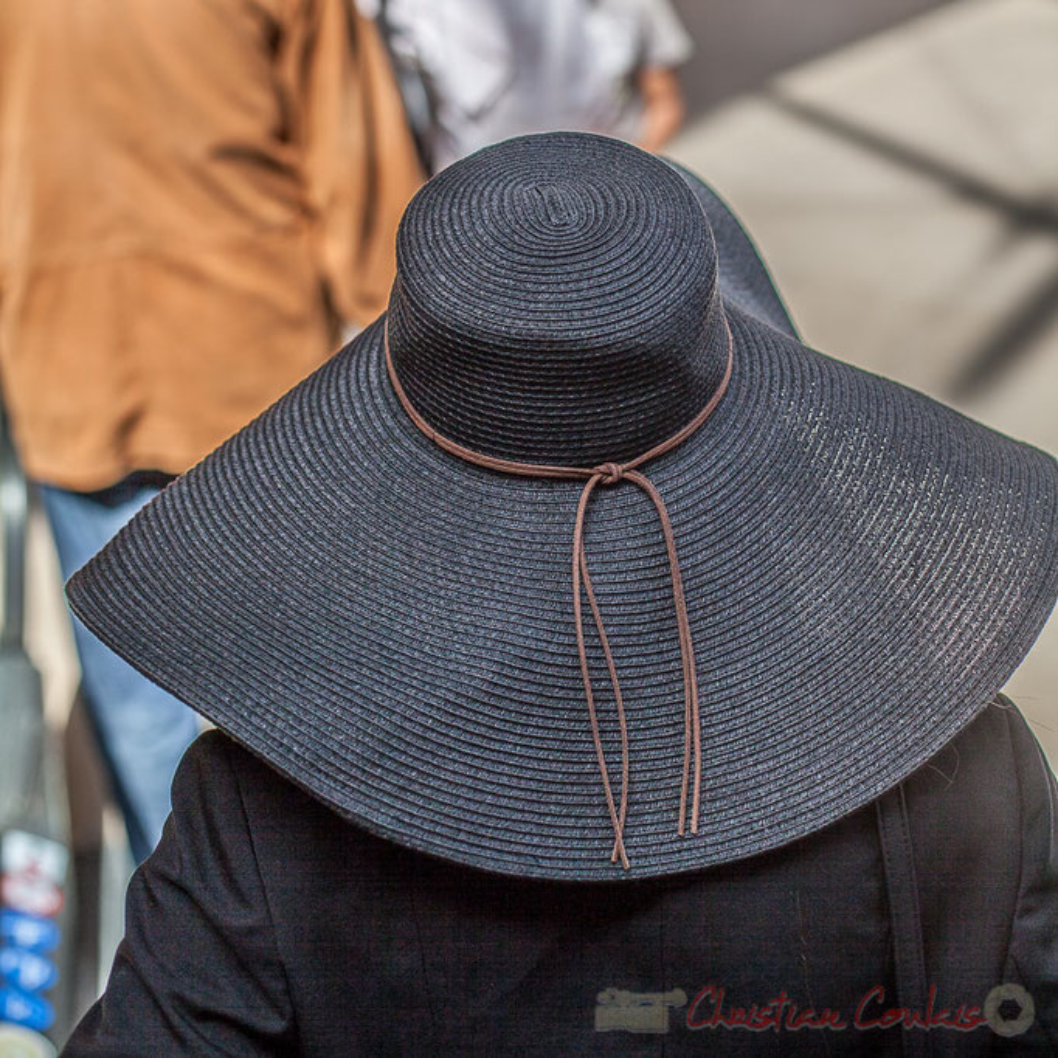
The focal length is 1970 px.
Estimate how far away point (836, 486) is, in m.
1.049
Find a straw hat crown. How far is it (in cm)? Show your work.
Location: (557, 303)
Opposite edges: (399, 269), (725, 337)
Size in pixels = √((725 − 399)² + (337 − 269)²) = 333 px
Real size ≈ 17.0 cm
Depth = focal length × real size ÷ size in pixels = 1970 × 17.0 ÷ 333 = 100.6 cm
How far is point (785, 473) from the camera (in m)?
1.046
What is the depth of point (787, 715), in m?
1.005
